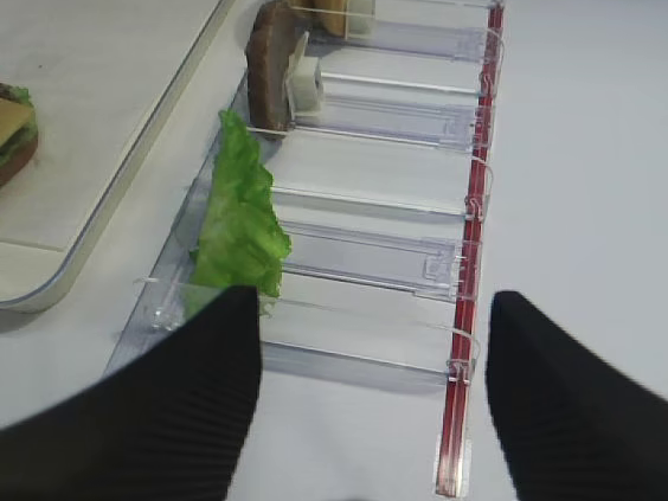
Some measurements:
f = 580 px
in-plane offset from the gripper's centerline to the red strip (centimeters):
right: 4.0, down: 14.0
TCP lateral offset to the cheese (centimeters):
left: 22.8
